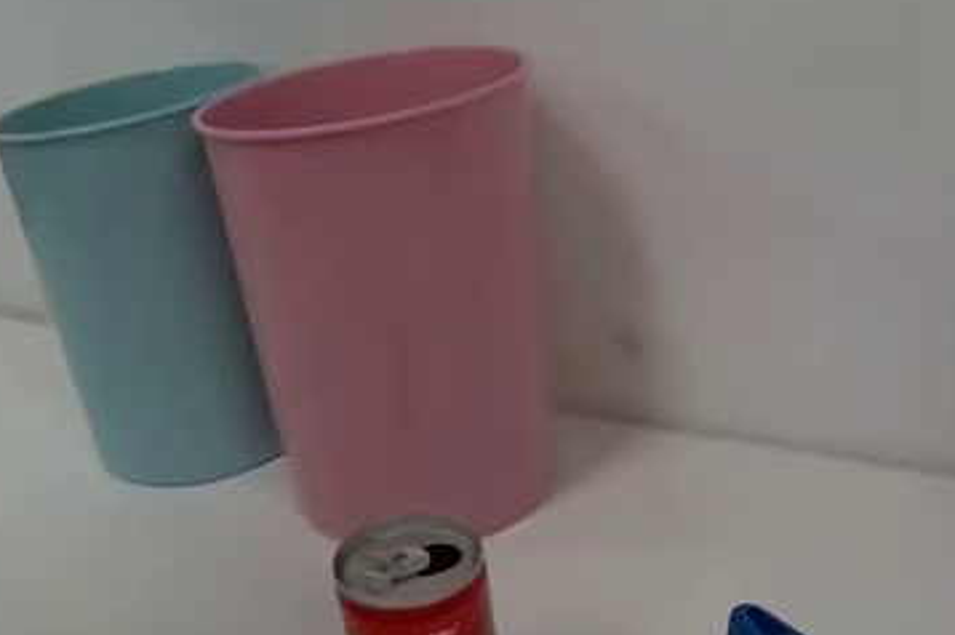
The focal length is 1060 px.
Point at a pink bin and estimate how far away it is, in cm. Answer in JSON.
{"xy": [385, 252], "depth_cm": 46.9}
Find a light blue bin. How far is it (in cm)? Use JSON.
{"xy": [118, 212], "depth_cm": 56.0}
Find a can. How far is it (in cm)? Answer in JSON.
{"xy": [417, 614], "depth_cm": 33.7}
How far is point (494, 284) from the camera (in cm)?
49.3
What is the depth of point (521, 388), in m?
0.53
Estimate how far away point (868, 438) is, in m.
0.53
